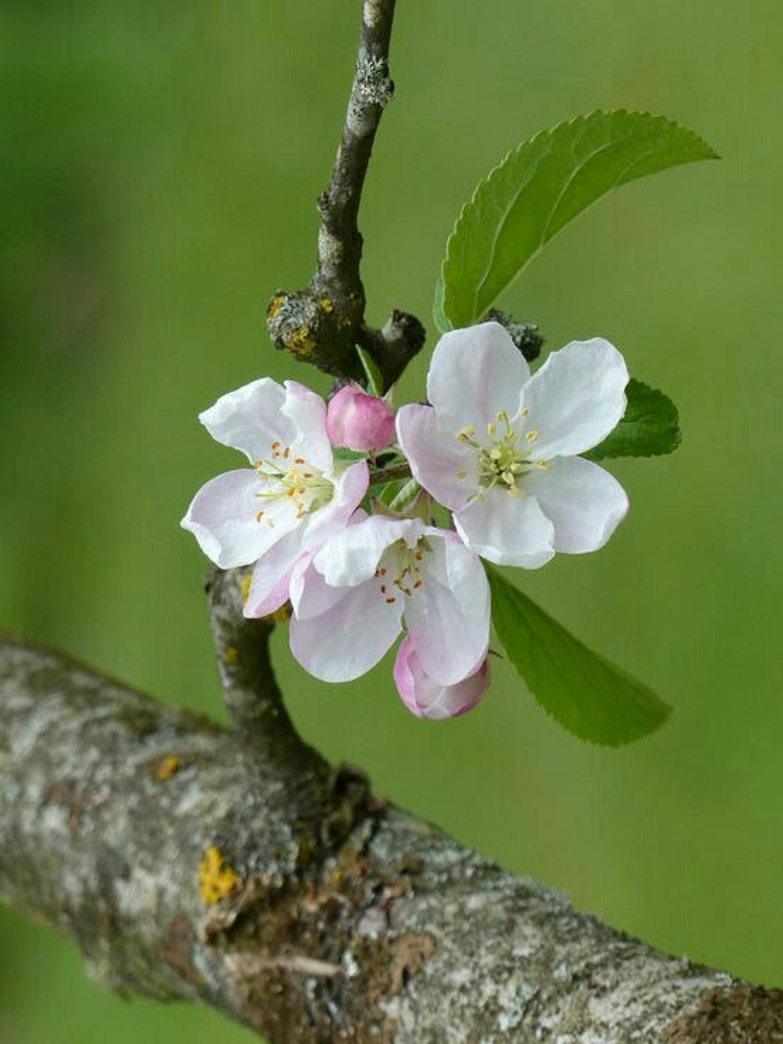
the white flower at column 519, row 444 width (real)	1.7 inches.
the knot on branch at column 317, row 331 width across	0.6 inches.
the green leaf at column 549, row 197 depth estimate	15.1 inches.
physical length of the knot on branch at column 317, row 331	0.8 inches.
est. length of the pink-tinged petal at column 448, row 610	1.1 inches.
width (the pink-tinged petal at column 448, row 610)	0.6 inches.
